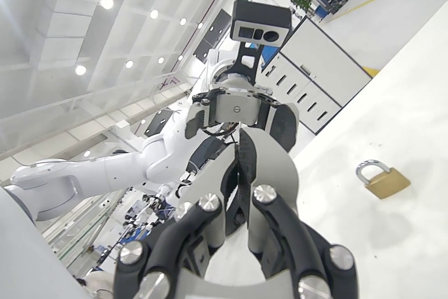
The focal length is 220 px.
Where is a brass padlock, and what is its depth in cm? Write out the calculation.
Location: (388, 182)
Edge pixels: (370, 192), (389, 168)
Size in the image = sqrt((389 - 370)**2 + (192 - 168)**2) = 31 px
Physical size ~ 4.0 cm
Depth = focal length * physical size / size in the image = 220 * 4.0 / 31 = 28.4 cm
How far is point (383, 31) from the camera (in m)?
2.501
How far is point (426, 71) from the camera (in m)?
0.364
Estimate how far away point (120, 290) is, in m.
0.060
